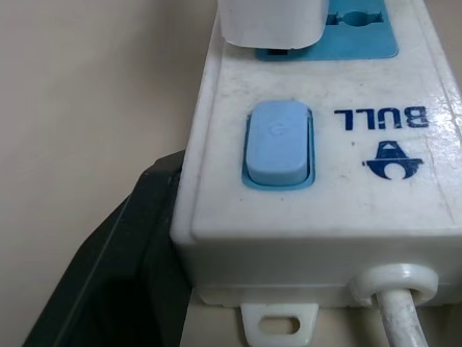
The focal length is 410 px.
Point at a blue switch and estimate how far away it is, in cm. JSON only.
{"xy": [278, 128], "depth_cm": 7.6}
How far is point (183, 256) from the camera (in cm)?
7.0
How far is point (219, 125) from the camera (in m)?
0.08
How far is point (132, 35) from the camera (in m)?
0.16
